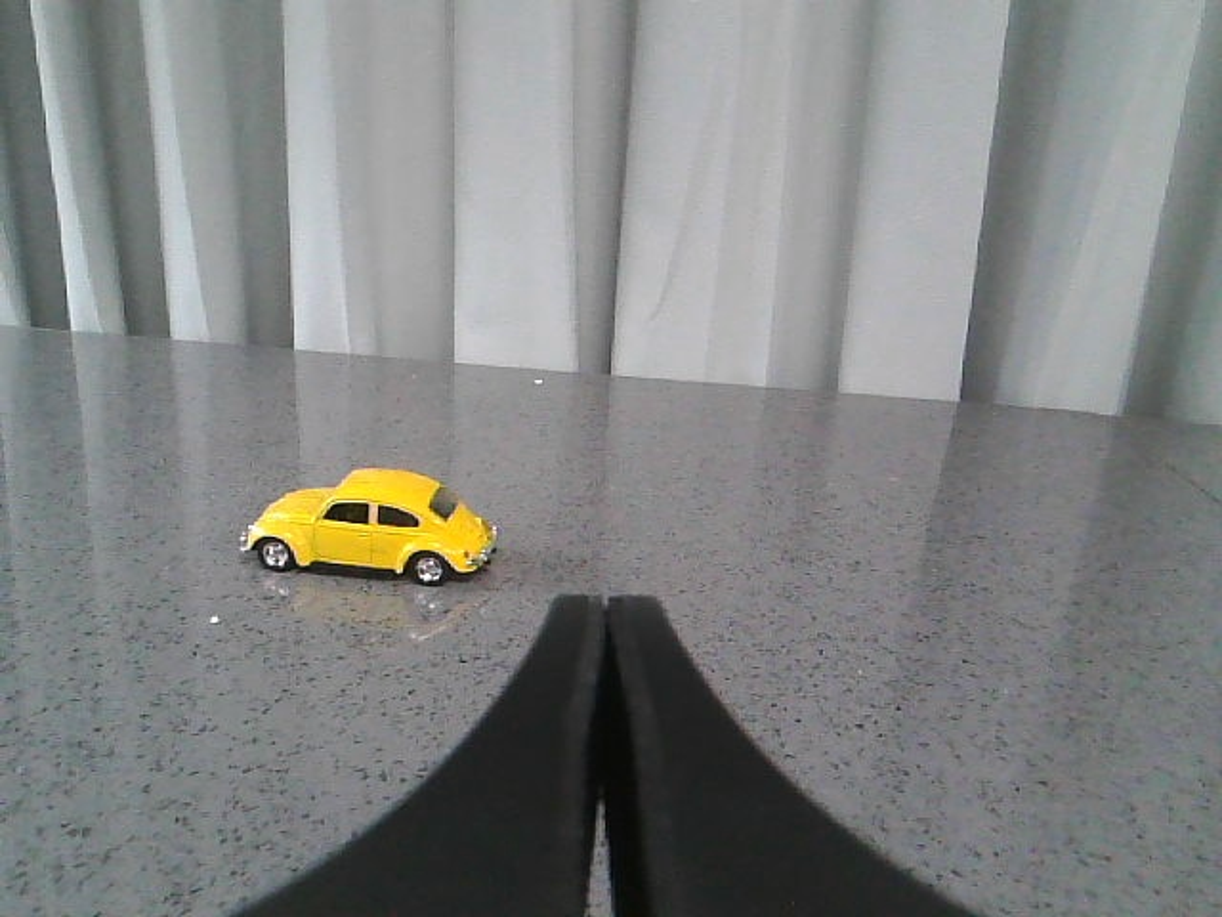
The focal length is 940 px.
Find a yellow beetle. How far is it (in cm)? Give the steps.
Pixel: (388, 520)
Edge pixels: (264, 513), (496, 534)
Size in the image = sqrt((496 - 264)^2 + (534 - 513)^2) = 233 px
Physical size ≈ 10.3 cm
Distance = focal length * physical size / size in the image = 940 * 10.3 / 233 = 41.6 cm
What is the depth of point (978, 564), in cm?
47.0
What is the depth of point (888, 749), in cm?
32.6
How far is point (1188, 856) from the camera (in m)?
0.286
